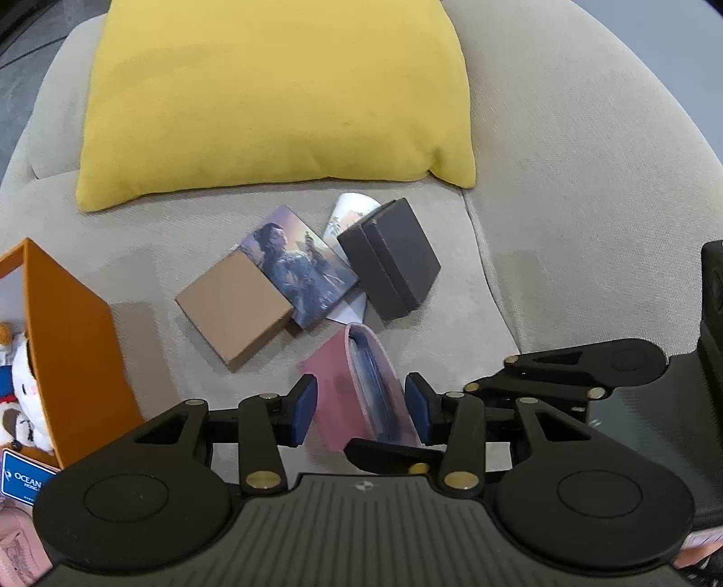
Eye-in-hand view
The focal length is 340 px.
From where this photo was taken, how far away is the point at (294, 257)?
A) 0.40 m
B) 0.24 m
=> B)
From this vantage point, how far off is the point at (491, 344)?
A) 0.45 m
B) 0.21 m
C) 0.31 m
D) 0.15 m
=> C)
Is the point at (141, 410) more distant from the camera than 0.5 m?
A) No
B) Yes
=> A)
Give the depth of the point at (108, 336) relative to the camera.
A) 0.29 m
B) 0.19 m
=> B)
